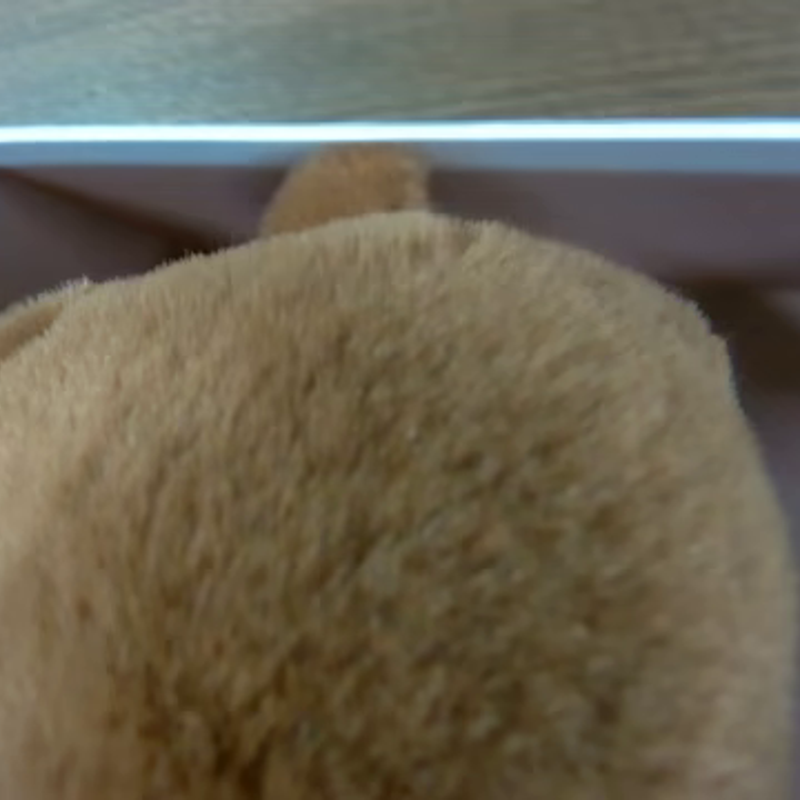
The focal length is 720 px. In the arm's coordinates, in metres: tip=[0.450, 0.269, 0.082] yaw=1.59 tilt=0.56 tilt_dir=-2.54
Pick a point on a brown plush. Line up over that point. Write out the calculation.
Brown plush: pixel (316, 498)
Where the gripper would land: (431, 550)
Offset right in the image ≈ 0.014 m, ignoring height (the point only appears left of the landing spot because of the viewpoint)
Offset up in the image ≈ 0.026 m
Image right, in the arm's axes = (cos(yaw), sin(yaw)) = (cos(1.59), sin(1.59)) = (-0.019, 1.000)
Image up, in the arm's axes = (-sin(yaw), cos(yaw)) = (-1.000, -0.019)
Move = offset right * image right + offset up * image up = 0.014 * (-0.019, 1.000) + 0.026 * (-1.000, -0.019) = (-0.026, 0.014) m
New position = tip + move = (0.450, 0.269) + (-0.026, 0.014) = (0.424, 0.283) m
Length of the move = sqrt((-0.026)^2 + 0.014^2) = 0.030 m
Lined up already (within 0.02 m)? 0.030 >= 0.02, so no
